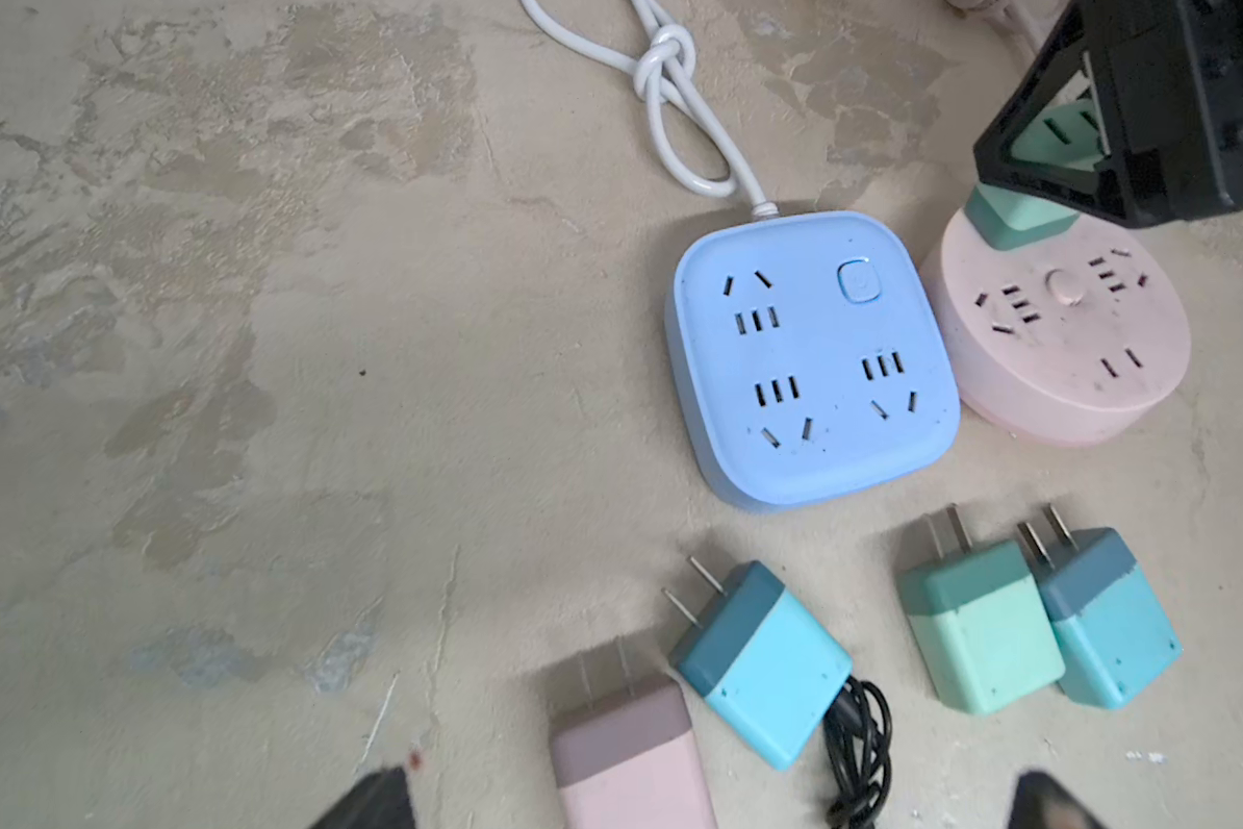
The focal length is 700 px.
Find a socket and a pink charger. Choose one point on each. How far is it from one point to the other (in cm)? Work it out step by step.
Socket: pixel (1066, 346), depth ≈ 27.5 cm
Pink charger: pixel (632, 799), depth ≈ 19.9 cm
Offset across the image ≈ 20.1 cm
Depth offset = 27.5 − 19.9 = 7.6 cm
Distance = √(offset across the image² + depth offset²) = √(20.1² + 7.6²) = 21.5 cm
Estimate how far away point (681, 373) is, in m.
0.25
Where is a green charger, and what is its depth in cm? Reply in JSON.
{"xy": [967, 643], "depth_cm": 23.4}
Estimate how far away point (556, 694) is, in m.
0.23
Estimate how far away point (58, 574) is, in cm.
21.2
